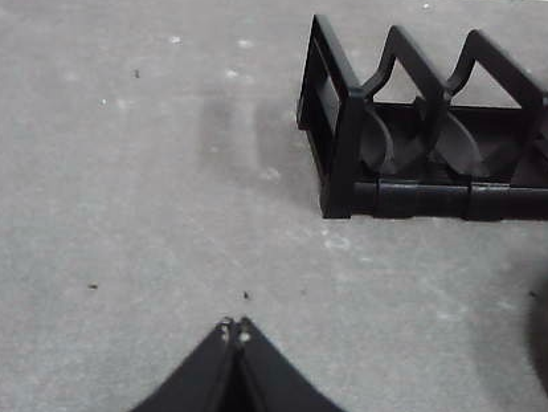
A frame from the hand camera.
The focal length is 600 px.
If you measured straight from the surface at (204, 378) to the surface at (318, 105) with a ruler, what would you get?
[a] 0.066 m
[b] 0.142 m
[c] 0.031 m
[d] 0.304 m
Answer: [d] 0.304 m
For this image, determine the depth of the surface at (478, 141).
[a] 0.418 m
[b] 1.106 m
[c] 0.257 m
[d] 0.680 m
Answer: [a] 0.418 m
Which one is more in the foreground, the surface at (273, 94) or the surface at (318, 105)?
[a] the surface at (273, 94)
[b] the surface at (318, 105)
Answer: [b] the surface at (318, 105)
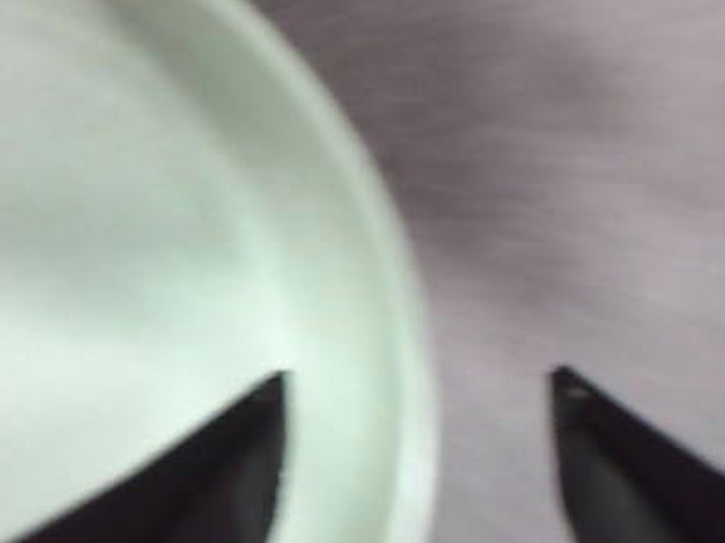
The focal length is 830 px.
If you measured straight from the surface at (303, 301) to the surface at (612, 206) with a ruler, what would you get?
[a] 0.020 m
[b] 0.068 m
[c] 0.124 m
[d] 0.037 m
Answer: [b] 0.068 m
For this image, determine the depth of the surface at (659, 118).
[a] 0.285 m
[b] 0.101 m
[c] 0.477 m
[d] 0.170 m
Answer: [d] 0.170 m
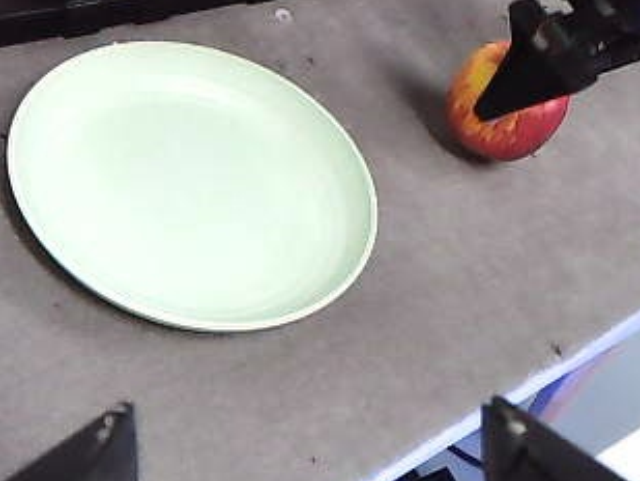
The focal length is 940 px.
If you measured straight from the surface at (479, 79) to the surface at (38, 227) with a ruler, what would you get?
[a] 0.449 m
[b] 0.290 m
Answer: [b] 0.290 m
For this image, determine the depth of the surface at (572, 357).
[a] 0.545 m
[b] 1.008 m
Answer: [a] 0.545 m
